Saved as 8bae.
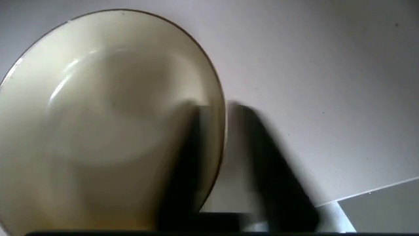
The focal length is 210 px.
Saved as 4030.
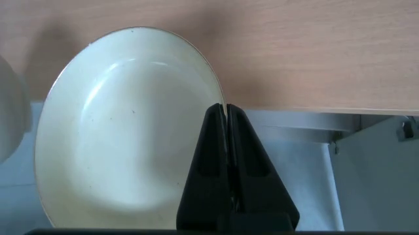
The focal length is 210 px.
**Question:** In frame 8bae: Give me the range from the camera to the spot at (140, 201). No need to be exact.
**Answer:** 144 mm or so.

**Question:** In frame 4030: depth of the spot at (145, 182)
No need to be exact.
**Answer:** Its depth is about 165 mm.

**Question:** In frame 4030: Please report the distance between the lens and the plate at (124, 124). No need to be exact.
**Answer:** Looks like 175 mm.

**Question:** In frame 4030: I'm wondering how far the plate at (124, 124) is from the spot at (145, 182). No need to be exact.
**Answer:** They're about 50 mm apart.

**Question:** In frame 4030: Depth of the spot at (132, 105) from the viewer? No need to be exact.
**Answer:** Roughly 175 mm.

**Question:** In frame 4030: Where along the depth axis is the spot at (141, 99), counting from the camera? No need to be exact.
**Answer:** Roughly 174 mm.

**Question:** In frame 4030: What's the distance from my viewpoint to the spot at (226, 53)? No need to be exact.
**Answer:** About 264 mm.

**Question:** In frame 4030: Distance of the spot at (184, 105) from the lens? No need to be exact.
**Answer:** Roughly 163 mm from the viewpoint.

